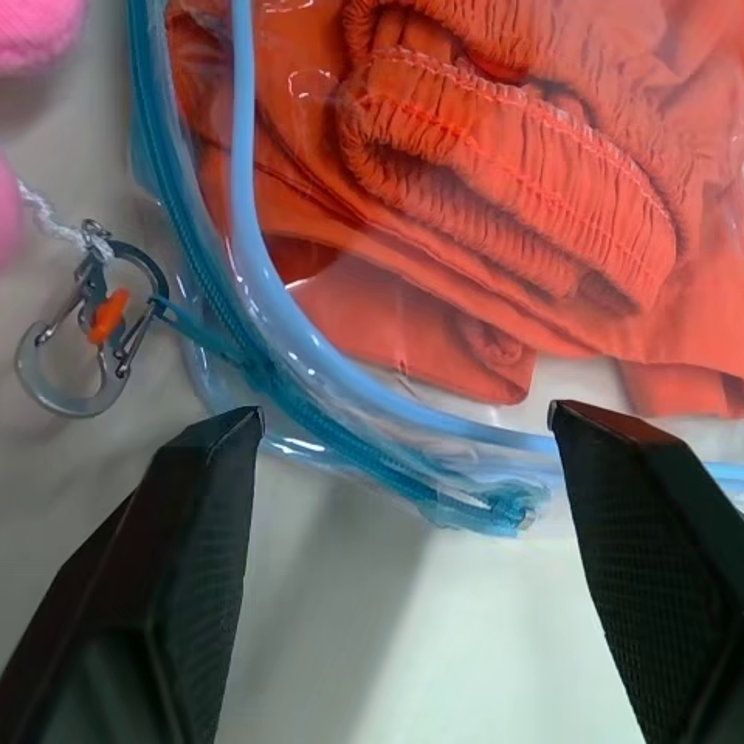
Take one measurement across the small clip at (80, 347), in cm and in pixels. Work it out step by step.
Physical span ≈ 2.9 cm
Edge pixels: (48, 408), (134, 246)
Apparent span = √((134 − 48)² + (408 − 246)²) = 183 px
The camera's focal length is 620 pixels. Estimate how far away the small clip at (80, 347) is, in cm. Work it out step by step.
Distance = focal length × physical span / apparent span = 620 × 2.9 / 183 = 9.8 cm
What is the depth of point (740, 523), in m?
0.065
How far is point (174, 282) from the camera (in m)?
0.105
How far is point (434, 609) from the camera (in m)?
0.116
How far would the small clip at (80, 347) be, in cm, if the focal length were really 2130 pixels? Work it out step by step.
Distance = focal length × physical span / apparent span = 2130 × 2.9 / 183 = 33.8 cm
